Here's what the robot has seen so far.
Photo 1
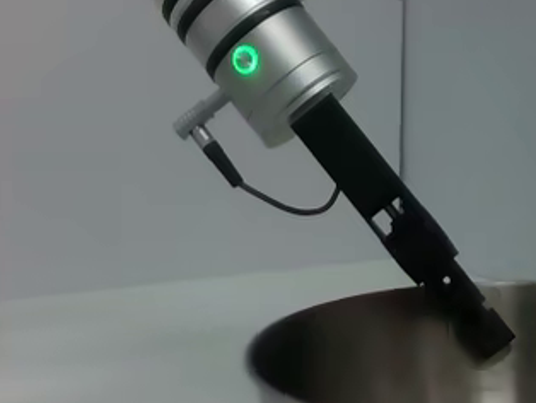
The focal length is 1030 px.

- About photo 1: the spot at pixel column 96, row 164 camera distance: 909 mm
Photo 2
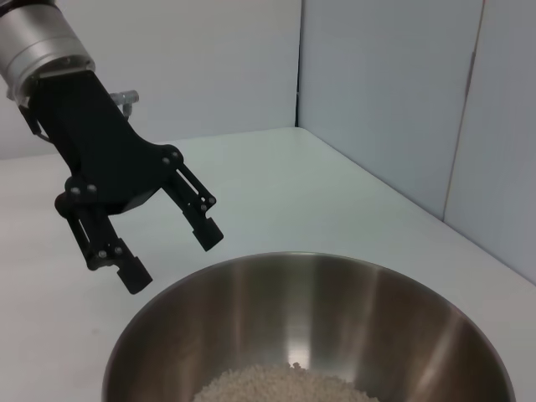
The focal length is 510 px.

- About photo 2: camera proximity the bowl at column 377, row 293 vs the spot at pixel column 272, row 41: the bowl at column 377, row 293
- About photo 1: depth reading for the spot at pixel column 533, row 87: 863 mm
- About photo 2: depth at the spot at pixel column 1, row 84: 728 mm
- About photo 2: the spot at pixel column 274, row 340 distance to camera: 380 mm
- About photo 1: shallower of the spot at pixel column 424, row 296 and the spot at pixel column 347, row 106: the spot at pixel column 424, row 296
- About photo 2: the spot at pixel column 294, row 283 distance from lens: 382 mm
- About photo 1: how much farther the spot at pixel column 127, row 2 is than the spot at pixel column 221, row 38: 437 mm
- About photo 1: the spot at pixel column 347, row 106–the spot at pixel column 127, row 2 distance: 237 mm
